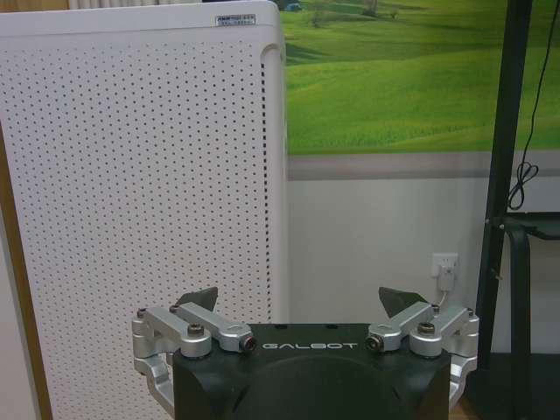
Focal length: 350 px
depth of the point at (304, 224)
[inches] Reply in plain English.
Answer:
I'd estimate 46.5 inches.
What's the depth of the point at (414, 108) in this frame, in inches? Reply in plain English.
Answer:
I'd estimate 42.1 inches.
From the camera, how far is the point at (10, 325), in inches? Reply in plain English.
Answer:
It's 30.7 inches away.
distance from camera to the point at (39, 150), in inches? Reply in plain English.
Answer:
That's 25.7 inches.
